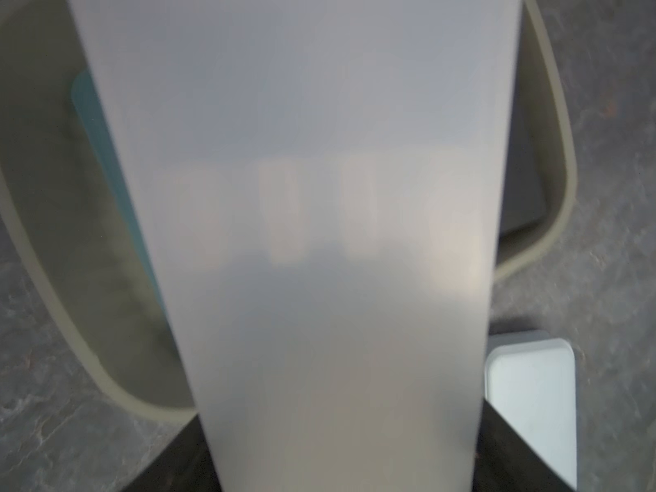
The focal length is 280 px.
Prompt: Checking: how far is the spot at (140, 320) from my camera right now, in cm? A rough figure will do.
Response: Roughly 21cm.

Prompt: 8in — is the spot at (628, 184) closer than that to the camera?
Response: no

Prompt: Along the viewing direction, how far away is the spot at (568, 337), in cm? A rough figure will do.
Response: Its depth is about 27cm.

